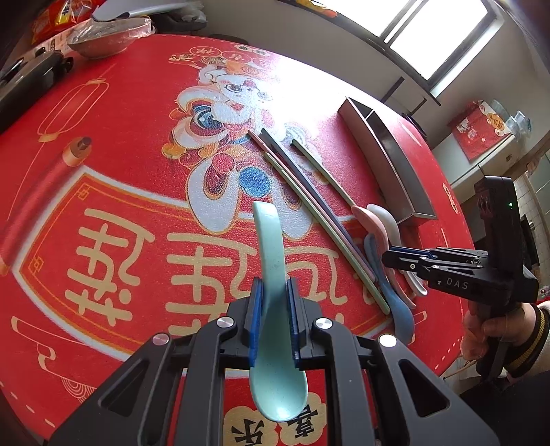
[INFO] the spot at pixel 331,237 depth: 21.5 cm
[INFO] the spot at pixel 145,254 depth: 13.9 cm
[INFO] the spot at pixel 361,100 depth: 50.6 cm
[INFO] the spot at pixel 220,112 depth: 24.0 cm
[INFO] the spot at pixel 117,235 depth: 13.5 cm
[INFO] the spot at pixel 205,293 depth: 14.6 cm
